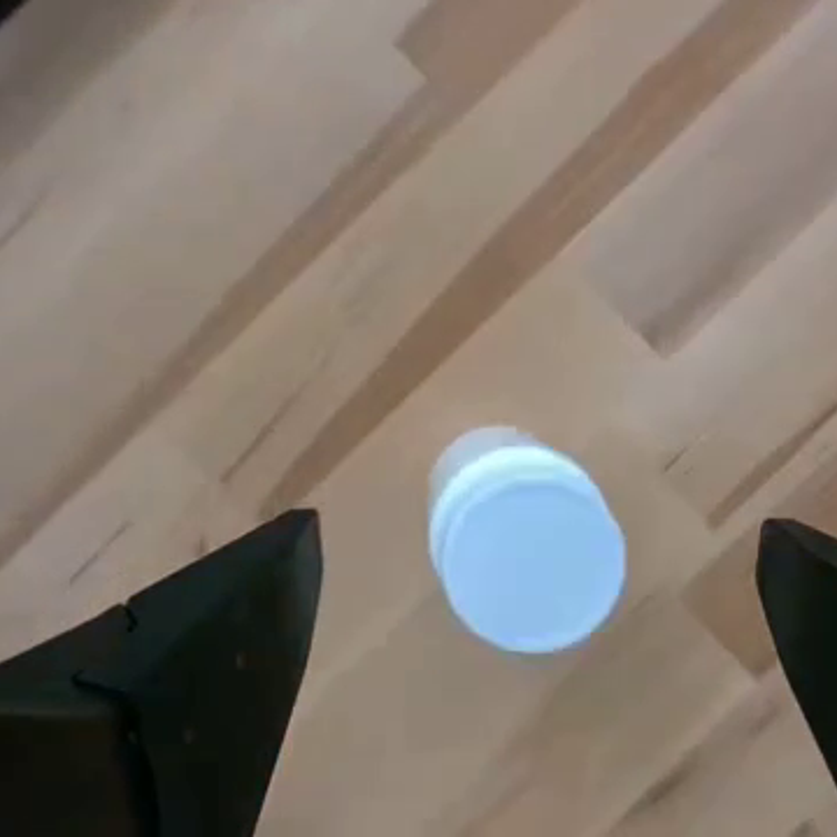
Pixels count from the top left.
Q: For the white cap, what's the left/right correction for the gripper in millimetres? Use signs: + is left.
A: +2
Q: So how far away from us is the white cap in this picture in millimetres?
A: 144
